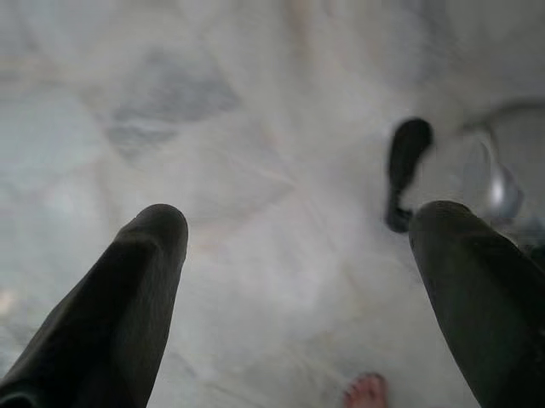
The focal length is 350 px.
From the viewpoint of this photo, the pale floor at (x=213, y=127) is 59 cm away.
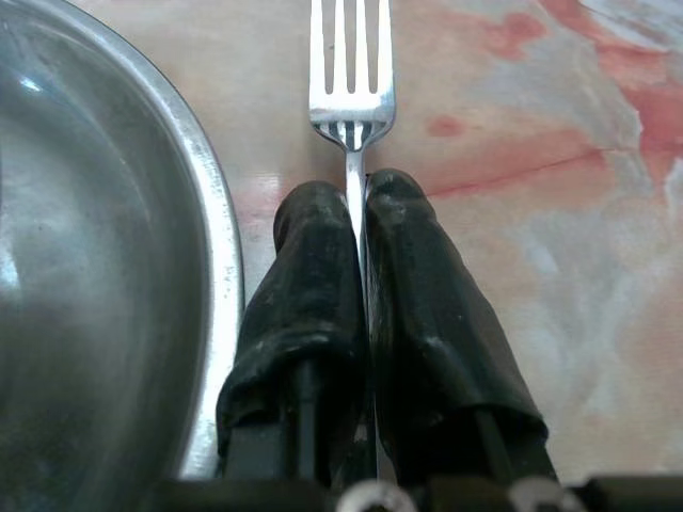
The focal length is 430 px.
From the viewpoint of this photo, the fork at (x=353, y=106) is 12 cm away.
